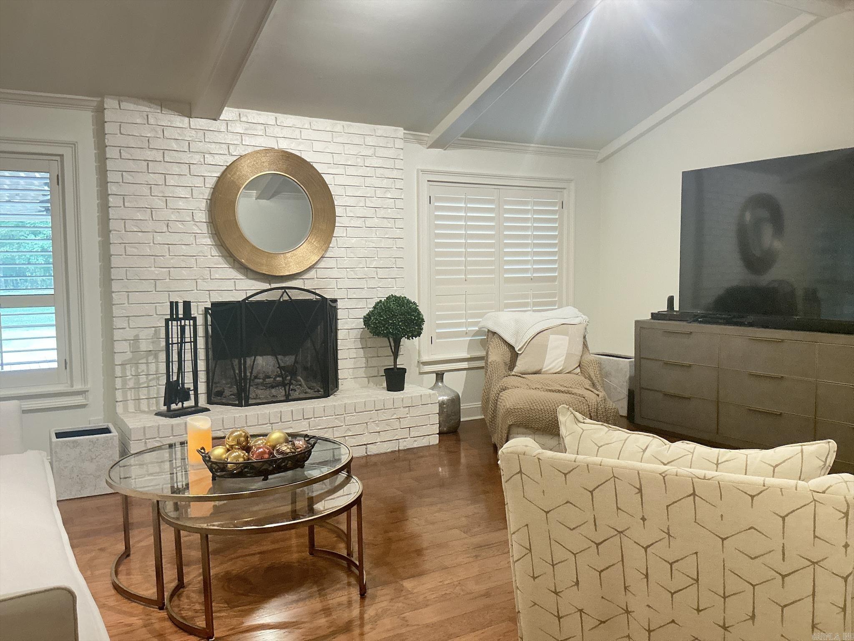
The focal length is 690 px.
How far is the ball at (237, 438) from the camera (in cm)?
282.2
